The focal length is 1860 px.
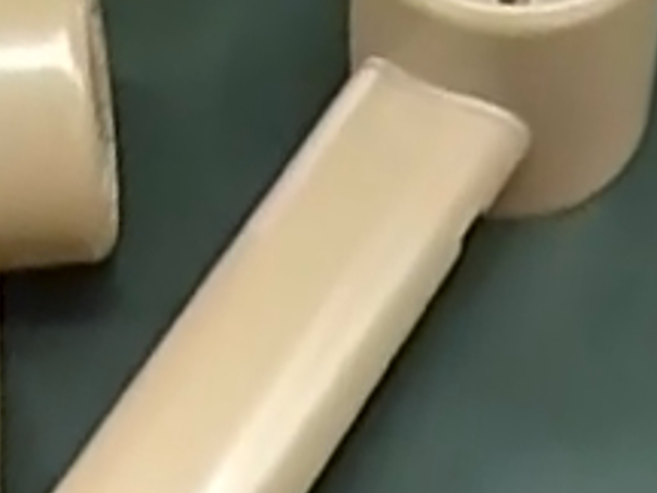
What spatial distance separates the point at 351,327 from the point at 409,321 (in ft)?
0.037

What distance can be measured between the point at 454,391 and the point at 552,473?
0.072ft

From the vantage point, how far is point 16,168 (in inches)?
11.92

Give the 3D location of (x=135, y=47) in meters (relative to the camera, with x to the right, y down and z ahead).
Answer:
(-0.038, -0.040, 0.370)

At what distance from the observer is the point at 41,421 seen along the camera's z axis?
1.028 feet

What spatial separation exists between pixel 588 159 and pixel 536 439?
52mm

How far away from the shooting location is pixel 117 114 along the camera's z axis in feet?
1.159

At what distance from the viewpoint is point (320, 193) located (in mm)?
309

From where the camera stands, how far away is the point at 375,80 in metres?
0.322

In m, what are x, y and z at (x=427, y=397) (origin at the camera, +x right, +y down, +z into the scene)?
(0.017, 0.026, 0.323)

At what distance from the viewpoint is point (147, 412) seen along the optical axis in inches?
11.36

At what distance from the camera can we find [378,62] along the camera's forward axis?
1.059ft

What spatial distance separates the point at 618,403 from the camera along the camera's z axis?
32.6 cm

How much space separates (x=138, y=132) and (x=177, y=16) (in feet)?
0.101

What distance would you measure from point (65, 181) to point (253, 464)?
5.8 centimetres

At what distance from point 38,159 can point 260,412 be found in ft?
0.183

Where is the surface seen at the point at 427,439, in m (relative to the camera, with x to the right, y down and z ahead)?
(0.017, 0.033, 0.318)

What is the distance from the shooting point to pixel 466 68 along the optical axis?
1.034 feet
